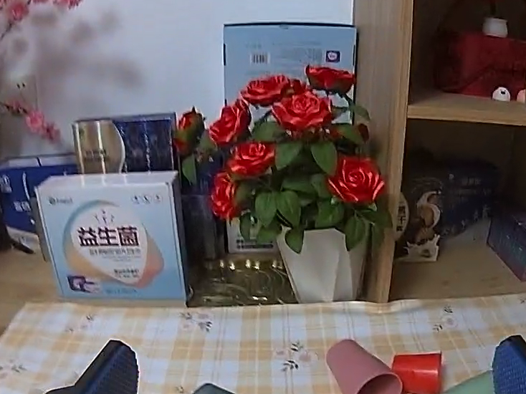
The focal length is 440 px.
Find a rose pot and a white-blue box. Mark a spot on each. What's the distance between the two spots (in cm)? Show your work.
Rose pot: pixel (321, 266), depth ≈ 73.2 cm
White-blue box: pixel (112, 239), depth ≈ 76.3 cm
Gap in the image plane ≈ 39.0 cm
Depth gap = 76.3 − 73.2 = 3.1 cm
Straight-line distance = √(gap in the image plane² + depth gap²) = √(39.0² + 3.1²) = 39.1 cm
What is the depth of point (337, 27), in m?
0.849
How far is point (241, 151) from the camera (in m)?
0.596
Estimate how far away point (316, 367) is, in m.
0.629
